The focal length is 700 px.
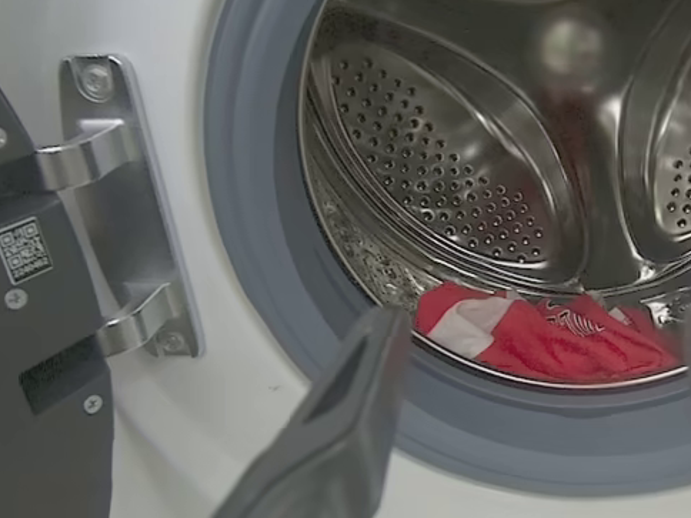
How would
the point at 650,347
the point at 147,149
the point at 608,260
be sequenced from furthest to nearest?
the point at 608,260 > the point at 650,347 > the point at 147,149

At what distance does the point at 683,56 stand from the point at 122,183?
0.542 m

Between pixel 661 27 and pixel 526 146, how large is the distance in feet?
0.593

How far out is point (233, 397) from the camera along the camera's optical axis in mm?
395

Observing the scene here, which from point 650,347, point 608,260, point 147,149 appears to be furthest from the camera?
point 608,260

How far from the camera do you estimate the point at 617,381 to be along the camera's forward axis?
436 mm

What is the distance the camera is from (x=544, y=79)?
2.267 ft

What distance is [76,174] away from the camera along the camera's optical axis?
0.314 metres

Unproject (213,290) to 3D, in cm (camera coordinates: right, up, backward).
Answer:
(-6.0, -1.5, -36.8)

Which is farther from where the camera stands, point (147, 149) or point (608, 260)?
point (608, 260)

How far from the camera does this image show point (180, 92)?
326 mm

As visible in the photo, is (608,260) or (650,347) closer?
(650,347)

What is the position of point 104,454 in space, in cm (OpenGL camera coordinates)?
(-9.9, -8.5, -34.0)

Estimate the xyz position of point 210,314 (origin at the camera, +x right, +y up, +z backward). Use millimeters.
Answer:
(-62, -28, -375)

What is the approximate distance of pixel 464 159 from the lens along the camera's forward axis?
744mm

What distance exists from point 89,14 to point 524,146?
494 mm

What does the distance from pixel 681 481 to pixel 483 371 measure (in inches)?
5.76

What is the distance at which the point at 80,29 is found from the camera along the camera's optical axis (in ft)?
1.062

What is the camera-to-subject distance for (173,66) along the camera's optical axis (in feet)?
1.056

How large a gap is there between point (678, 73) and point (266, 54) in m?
0.508

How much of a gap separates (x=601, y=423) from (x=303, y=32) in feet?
0.864

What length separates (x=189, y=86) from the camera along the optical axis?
32.4 centimetres
